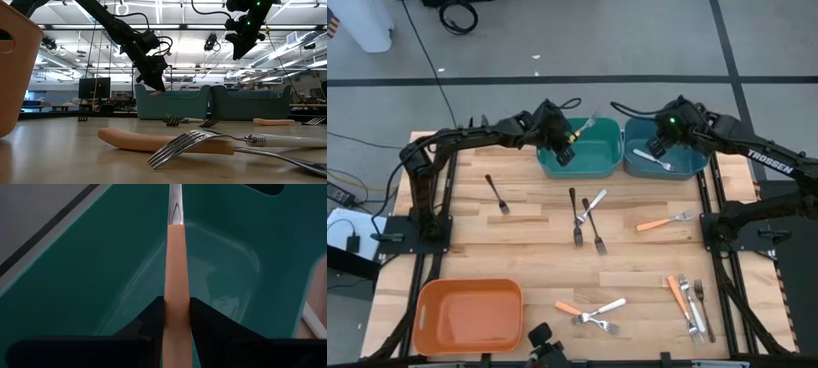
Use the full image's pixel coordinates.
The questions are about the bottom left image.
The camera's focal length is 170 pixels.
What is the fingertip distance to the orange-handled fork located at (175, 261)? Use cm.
3.0 cm.
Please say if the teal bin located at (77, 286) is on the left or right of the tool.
Left.
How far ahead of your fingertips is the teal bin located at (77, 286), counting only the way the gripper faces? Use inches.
1.3 in.
